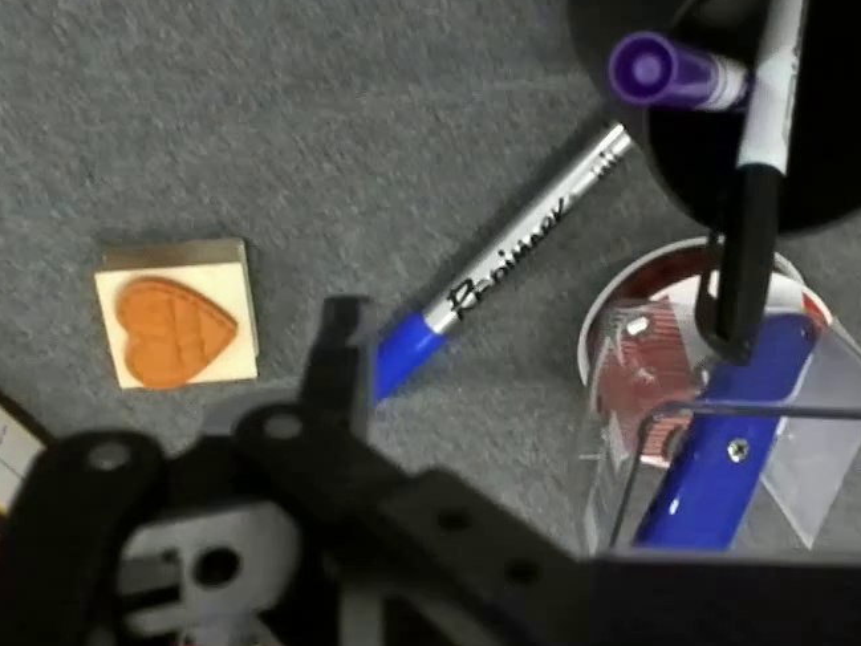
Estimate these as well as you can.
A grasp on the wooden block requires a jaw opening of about 53 mm.
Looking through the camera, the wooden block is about 349 mm away.
